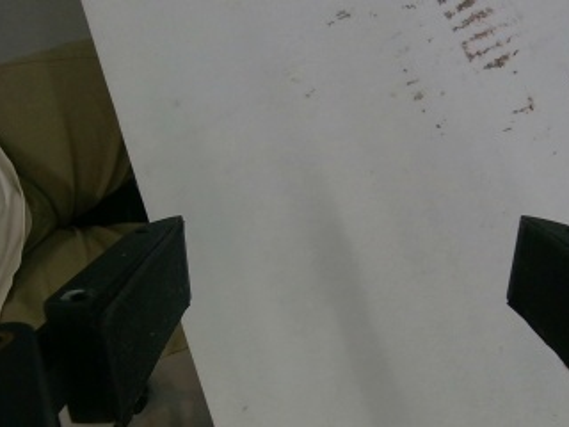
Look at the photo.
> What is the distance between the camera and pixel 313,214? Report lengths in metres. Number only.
0.232
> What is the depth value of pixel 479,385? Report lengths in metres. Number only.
0.204
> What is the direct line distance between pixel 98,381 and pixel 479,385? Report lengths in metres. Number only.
0.206
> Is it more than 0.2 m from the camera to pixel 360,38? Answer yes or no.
yes
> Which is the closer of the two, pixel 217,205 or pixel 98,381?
pixel 98,381
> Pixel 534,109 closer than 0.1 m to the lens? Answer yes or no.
no
